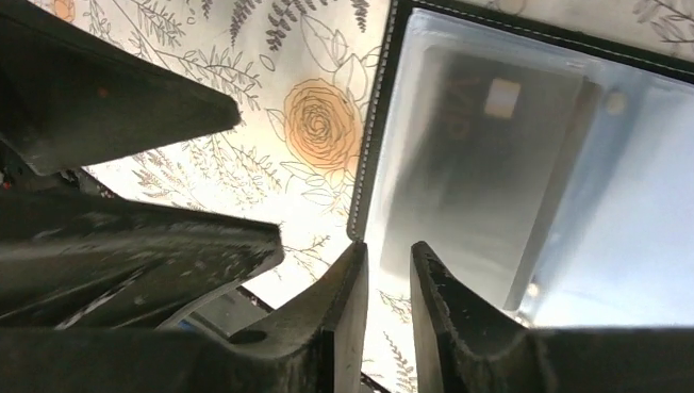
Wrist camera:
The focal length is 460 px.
In the actual world, point column 204, row 74 is how far from point column 106, row 320? (Unit: inches) Number only.
5.1
Find the depth of point column 204, row 74. (Unit: inches) Number only.
8.8
How far off is point column 106, row 320 from whoever took this picture? (Unit: inches) Number only.
5.2
Tell me the distance from the viewpoint to point column 446, row 33. (Unit: inches) Number only.
5.9
Can you see whether point column 506, row 247 or point column 610, row 69 is farther from the camera?
point column 506, row 247
Kindly provide the distance between point column 142, row 185 and point column 176, row 298. (Unit: inches) Number only.
6.6
Estimate the camera's range to point column 176, row 298. (Unit: inches) Number only.
5.4
Say the depth of point column 142, row 185. (Unit: inches) Number only.
11.2
